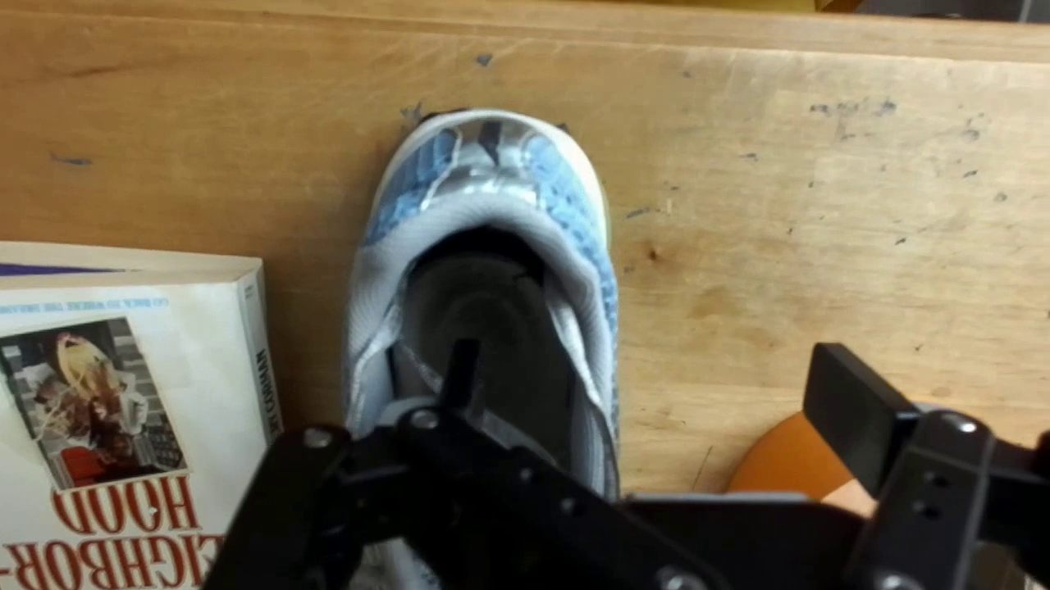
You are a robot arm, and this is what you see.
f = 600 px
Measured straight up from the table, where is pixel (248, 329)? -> Measured up from the table, pixel (248, 329) is at 44 millimeters.
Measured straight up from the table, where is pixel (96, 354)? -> Relative to the table, the height of pixel (96, 354) is 47 millimeters.
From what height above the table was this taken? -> The lens's height over the table is 227 millimeters.
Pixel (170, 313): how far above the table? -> Measured up from the table, pixel (170, 313) is at 47 millimeters.
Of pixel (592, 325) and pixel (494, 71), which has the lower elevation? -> Of pixel (592, 325) and pixel (494, 71), pixel (494, 71) is lower.
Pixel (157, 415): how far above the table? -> Pixel (157, 415) is 47 millimeters above the table.
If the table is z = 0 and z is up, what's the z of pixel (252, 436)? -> Measured up from the table, pixel (252, 436) is at 46 millimeters.
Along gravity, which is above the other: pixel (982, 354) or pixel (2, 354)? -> Of pixel (982, 354) and pixel (2, 354), pixel (2, 354) is higher.
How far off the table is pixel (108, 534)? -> Relative to the table, the height of pixel (108, 534) is 46 millimeters.
